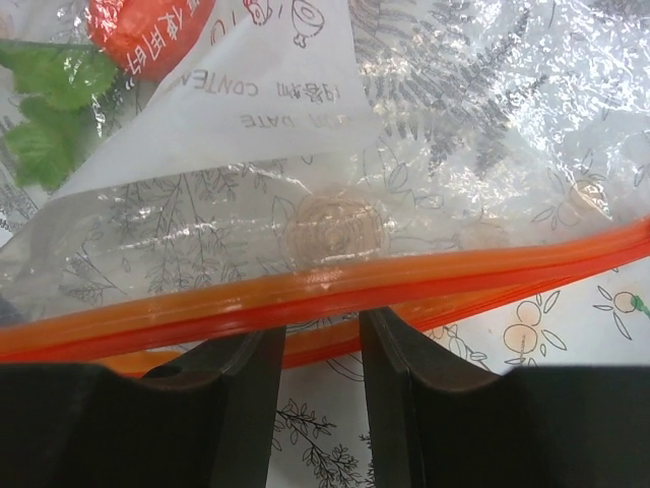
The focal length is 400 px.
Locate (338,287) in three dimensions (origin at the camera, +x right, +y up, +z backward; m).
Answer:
(0.004, -0.011, -0.112)

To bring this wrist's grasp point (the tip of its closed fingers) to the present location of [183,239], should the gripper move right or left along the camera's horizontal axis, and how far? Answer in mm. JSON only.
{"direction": "left", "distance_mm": 55}

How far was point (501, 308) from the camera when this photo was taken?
151mm

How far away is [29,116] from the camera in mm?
164

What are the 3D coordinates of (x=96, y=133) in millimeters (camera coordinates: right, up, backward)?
(-94, 47, -162)

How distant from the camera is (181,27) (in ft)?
0.522

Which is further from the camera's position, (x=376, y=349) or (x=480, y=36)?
(x=480, y=36)

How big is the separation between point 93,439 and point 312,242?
124 mm

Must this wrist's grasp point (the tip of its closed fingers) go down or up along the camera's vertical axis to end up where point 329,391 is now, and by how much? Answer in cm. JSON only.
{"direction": "down", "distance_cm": 3.5}

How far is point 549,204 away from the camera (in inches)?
6.01

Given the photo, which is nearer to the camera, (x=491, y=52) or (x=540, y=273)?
(x=540, y=273)

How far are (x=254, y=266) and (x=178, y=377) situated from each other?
0.088 m

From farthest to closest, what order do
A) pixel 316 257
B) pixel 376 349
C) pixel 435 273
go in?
pixel 316 257 → pixel 435 273 → pixel 376 349

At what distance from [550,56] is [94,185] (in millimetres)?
190

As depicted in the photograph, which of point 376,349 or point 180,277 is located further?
point 180,277

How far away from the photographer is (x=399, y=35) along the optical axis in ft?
0.525

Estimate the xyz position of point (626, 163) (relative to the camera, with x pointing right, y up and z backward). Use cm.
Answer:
(11.6, 3.3, -15.2)

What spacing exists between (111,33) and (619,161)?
0.684ft

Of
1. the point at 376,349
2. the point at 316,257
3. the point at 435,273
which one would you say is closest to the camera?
the point at 376,349

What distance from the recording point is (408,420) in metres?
0.060

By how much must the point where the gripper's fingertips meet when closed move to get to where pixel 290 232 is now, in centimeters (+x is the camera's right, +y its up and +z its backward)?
(-1.2, 2.5, -0.7)

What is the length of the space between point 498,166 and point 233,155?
0.104m

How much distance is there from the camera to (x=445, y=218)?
15.4 centimetres

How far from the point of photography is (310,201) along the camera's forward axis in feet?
0.514

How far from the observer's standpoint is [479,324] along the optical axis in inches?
5.92

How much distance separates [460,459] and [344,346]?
0.341ft

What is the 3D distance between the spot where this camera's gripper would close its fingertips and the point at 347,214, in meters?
0.035
